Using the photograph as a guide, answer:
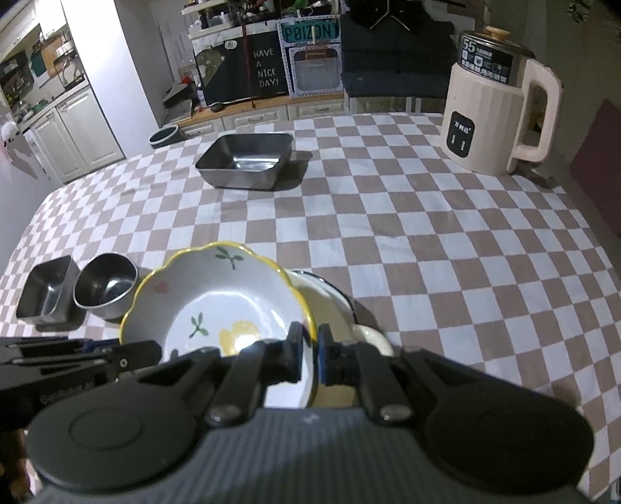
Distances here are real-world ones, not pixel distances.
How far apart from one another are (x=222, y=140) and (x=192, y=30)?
68.20 inches

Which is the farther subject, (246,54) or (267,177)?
(246,54)

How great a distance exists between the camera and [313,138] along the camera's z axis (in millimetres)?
469

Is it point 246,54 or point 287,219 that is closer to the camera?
point 287,219

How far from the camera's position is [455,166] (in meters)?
0.391

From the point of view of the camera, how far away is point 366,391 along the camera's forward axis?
0.065 metres

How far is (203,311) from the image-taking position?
18.9 cm

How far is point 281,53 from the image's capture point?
1507 millimetres

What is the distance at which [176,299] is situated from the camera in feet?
0.616

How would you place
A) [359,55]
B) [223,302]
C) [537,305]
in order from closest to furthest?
[223,302]
[537,305]
[359,55]

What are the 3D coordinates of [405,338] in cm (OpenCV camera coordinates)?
(8.6, 6.9, 25.0)

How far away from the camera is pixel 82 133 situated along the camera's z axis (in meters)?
1.663

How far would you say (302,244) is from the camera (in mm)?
332

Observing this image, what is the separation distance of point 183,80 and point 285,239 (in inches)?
91.34

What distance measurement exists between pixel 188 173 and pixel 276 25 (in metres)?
1.588

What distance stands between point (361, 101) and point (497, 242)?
1.578m

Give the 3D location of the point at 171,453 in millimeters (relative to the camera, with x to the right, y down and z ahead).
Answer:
(-25, 35, 40)

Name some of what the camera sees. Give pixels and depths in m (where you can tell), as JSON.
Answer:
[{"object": "small steel box", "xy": [47, 291]}, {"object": "lemon bowl", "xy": [217, 306], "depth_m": 0.188}, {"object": "kettle", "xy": [501, 105], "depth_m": 0.283}, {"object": "round steel bowl", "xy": [106, 285], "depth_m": 0.317}, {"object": "checkered tablecloth", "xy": [427, 240], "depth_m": 0.313}, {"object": "cream enamel pot", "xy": [330, 299]}]
